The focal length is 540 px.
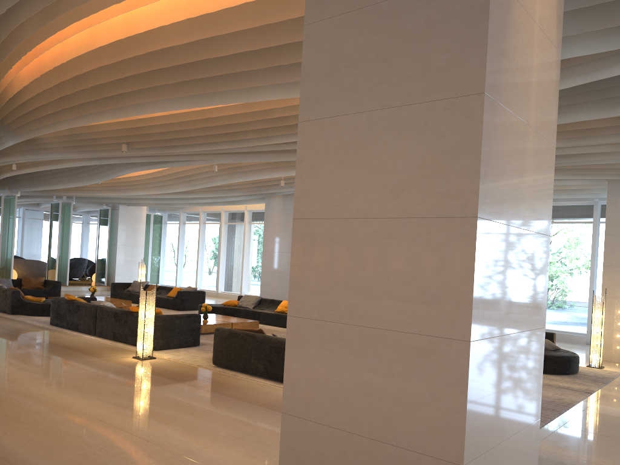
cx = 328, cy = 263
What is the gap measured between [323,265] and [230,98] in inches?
161

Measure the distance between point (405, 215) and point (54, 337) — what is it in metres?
8.71

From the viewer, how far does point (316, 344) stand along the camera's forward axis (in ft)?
10.8

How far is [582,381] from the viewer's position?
8309 millimetres

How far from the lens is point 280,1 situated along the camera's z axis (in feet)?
16.4

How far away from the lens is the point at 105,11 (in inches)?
221

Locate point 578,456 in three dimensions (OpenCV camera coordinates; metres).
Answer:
(2.25, 1.73, 4.83)

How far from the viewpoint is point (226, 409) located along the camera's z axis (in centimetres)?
567

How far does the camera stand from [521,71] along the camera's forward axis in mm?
3081

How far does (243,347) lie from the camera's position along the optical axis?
7398 millimetres

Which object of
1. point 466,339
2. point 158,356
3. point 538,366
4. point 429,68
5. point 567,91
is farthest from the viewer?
point 158,356

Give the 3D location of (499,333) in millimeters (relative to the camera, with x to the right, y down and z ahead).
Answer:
(957, 390, 3001)

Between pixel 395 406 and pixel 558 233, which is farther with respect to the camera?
pixel 558 233

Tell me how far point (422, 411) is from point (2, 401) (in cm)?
473

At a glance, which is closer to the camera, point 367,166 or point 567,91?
point 367,166

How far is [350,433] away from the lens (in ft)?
10.2

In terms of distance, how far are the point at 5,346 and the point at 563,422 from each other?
8143 millimetres

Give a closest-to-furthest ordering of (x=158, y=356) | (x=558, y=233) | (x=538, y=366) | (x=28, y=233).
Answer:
(x=538, y=366) → (x=158, y=356) → (x=558, y=233) → (x=28, y=233)

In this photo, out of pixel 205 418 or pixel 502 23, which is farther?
pixel 205 418

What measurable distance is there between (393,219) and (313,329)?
862 mm

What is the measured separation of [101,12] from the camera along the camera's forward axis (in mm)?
5660

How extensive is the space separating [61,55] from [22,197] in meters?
18.3

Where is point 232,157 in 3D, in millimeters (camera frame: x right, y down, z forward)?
(-1846, -2026, 10282)
